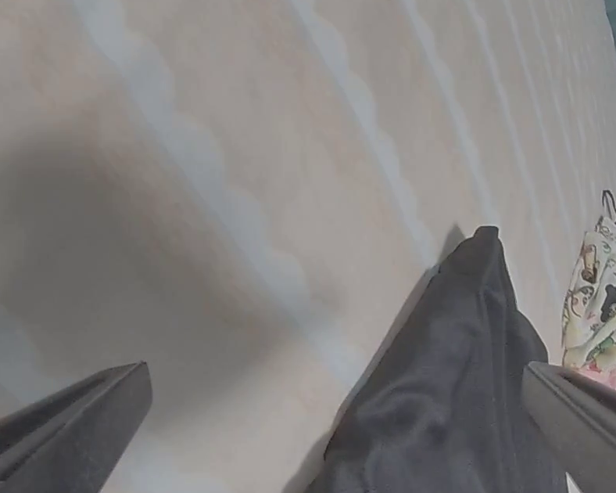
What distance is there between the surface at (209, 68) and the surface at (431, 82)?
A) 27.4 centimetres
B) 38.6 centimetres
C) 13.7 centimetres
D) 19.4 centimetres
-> C
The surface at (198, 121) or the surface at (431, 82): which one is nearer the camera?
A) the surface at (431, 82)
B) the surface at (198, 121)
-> B
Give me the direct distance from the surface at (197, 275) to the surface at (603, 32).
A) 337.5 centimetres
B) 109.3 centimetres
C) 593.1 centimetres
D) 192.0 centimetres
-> B
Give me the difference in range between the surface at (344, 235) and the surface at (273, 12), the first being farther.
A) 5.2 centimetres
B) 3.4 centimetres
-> B
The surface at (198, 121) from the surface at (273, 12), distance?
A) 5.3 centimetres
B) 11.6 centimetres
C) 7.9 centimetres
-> A
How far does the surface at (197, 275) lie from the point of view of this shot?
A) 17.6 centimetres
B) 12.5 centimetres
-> B
